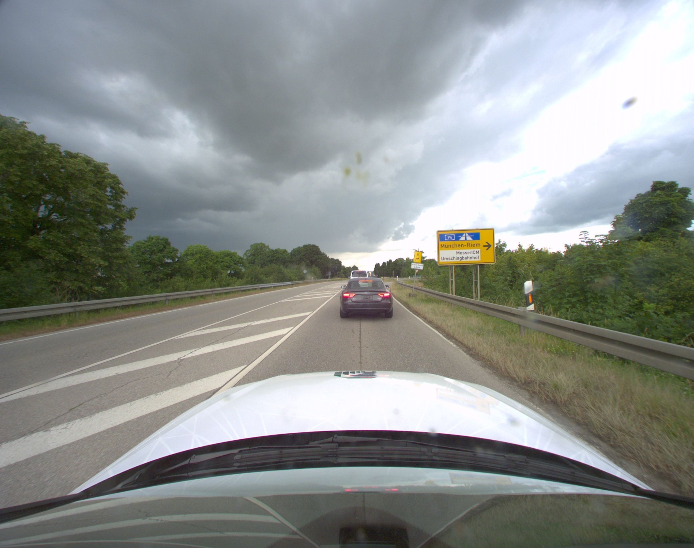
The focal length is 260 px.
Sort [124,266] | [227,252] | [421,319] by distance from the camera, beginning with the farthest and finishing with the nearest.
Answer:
[227,252]
[124,266]
[421,319]

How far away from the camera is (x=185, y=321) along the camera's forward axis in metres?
8.83

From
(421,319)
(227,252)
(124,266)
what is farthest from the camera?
(227,252)

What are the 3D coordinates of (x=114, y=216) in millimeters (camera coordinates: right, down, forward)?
(-12959, -3043, 14155)

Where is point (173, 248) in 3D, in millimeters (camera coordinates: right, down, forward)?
(-29808, -4011, 43496)

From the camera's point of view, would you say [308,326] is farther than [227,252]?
No

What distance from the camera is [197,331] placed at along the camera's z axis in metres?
7.15

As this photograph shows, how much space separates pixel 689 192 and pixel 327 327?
78.3ft

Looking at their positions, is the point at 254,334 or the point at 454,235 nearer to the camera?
the point at 254,334

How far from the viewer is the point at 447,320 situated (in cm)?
736

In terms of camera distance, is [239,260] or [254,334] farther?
[239,260]

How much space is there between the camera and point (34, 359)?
4.88 metres

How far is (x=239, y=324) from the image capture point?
26.7ft

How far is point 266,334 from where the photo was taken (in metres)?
6.76

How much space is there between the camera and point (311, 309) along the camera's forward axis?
1146 centimetres

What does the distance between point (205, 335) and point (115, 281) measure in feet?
36.8

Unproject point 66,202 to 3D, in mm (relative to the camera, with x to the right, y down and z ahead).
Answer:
(-13974, -3410, 12732)

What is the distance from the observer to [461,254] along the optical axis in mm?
10929

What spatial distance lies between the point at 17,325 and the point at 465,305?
13.5 meters

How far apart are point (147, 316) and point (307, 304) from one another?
6.50 m

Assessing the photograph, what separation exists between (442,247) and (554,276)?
15.6ft

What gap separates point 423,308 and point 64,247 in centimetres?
1599

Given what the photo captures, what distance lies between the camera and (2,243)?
448 inches
